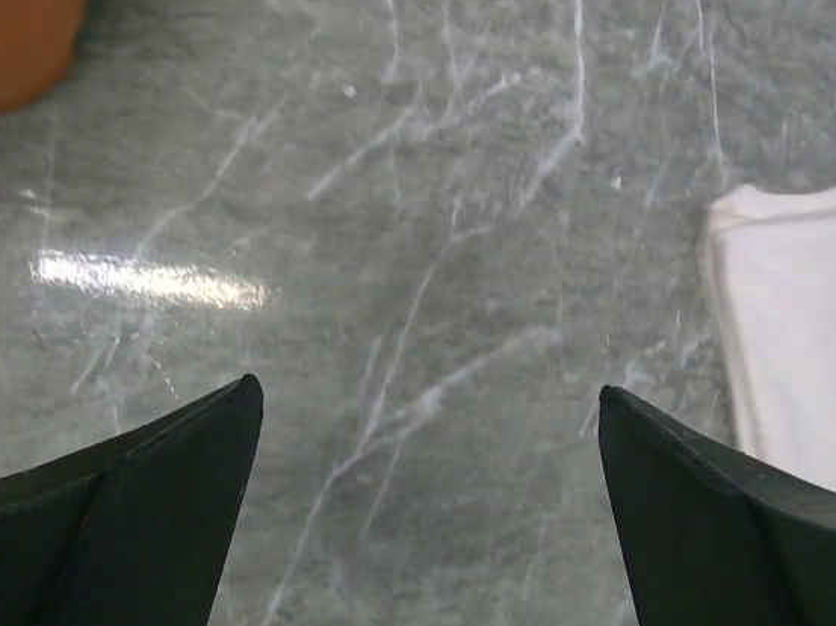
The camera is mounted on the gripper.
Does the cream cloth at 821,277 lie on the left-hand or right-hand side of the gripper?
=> Right.
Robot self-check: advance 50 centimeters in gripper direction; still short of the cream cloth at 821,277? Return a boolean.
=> False
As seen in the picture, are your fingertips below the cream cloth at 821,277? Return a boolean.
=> True.
